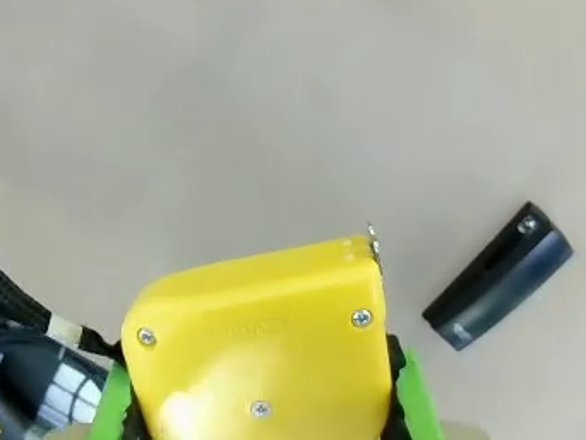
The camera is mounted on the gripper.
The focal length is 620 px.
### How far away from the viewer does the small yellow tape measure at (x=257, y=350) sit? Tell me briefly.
The camera is 0.120m from the small yellow tape measure at (x=257, y=350).

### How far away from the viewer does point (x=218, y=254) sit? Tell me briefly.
The camera is 0.447m from point (x=218, y=254).

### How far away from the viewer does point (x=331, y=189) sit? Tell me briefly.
The camera is 0.440m from point (x=331, y=189).

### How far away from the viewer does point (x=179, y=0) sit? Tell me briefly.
The camera is 0.408m from point (x=179, y=0).

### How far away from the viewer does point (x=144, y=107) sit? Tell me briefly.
The camera is 0.423m from point (x=144, y=107).

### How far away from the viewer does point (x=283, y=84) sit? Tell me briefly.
The camera is 0.424m from point (x=283, y=84).

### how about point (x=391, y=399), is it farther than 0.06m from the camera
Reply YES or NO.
YES

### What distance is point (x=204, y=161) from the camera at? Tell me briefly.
I'd estimate 0.433m.

